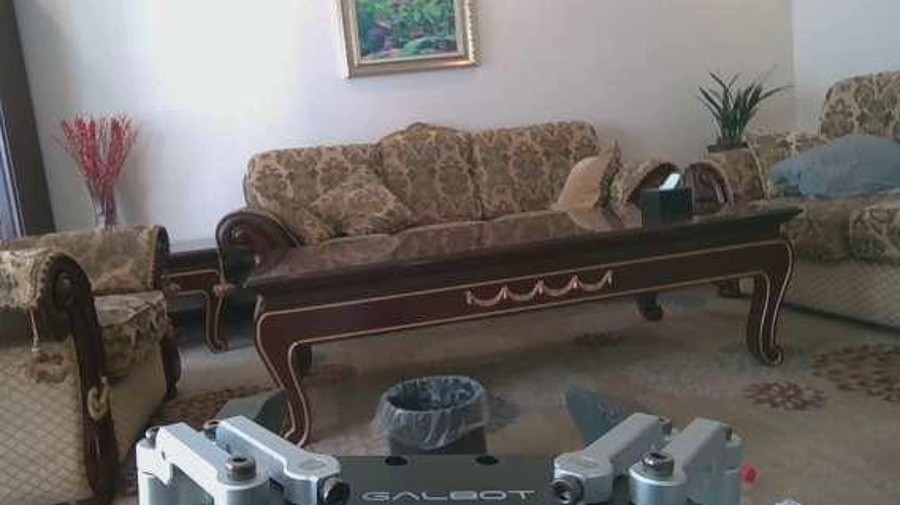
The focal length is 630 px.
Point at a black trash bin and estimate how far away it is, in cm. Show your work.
Location: (430, 415)
Edge pixels: (376, 414), (487, 414)
Apparent size = 487 - 376 = 111 px
True size ≈ 23.3 cm
Distance from the camera = focal length · true size / apparent size = 630 · 23.3 / 111 = 132.2 cm
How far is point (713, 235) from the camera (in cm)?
189.4
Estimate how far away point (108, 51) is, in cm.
351.7
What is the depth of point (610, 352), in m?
2.330
